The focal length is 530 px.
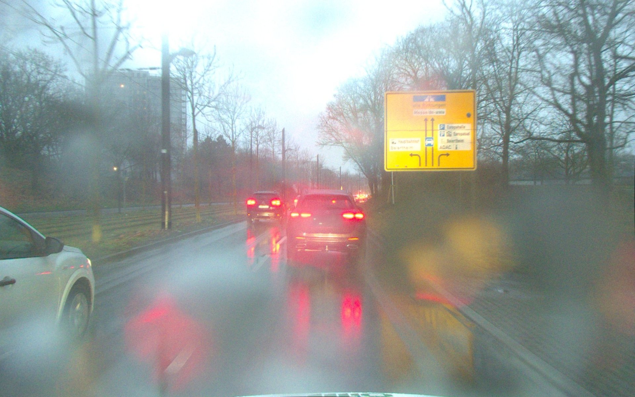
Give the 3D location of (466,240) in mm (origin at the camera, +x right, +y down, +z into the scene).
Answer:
(3989, 1189, 14820)

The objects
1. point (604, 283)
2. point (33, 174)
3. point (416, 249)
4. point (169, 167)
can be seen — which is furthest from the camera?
point (33, 174)

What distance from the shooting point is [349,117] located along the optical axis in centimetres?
2094

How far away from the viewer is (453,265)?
11016 mm

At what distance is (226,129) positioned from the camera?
110 feet

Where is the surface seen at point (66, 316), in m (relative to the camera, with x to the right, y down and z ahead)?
(-2.26, 1.02, 4.71)

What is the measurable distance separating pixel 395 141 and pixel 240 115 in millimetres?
15448

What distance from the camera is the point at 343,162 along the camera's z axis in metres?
21.0

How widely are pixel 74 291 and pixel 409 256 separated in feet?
25.7

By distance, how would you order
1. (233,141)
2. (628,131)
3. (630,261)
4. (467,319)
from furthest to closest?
(233,141) > (628,131) > (467,319) > (630,261)

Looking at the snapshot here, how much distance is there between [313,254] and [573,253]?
18.7 feet

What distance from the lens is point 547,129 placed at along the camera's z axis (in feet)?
64.7

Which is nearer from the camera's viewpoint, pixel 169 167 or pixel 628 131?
pixel 169 167

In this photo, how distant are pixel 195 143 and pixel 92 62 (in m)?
11.4

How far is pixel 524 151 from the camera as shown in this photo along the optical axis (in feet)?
65.4

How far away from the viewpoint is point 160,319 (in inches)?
257

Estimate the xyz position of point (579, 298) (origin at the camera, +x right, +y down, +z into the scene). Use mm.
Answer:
(3745, 1438, 7787)

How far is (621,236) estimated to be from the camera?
1498 centimetres

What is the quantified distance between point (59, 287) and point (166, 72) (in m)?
15.6

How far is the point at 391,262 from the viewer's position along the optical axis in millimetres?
11390

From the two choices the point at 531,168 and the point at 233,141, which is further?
the point at 233,141

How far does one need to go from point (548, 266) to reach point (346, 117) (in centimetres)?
1196

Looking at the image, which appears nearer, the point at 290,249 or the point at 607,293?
the point at 607,293
